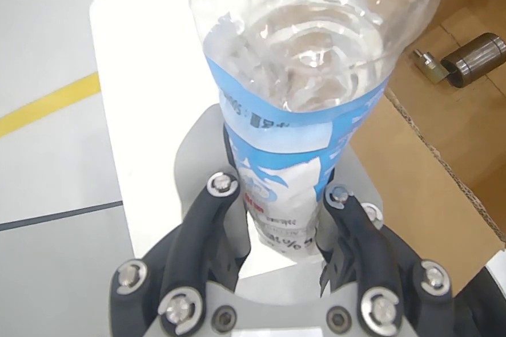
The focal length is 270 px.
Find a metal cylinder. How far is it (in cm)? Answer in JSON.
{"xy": [474, 59], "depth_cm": 36.1}
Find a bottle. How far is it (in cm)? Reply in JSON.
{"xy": [307, 61], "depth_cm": 7.5}
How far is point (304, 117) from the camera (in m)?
0.076
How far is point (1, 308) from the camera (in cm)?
47.0
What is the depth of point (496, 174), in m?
0.375
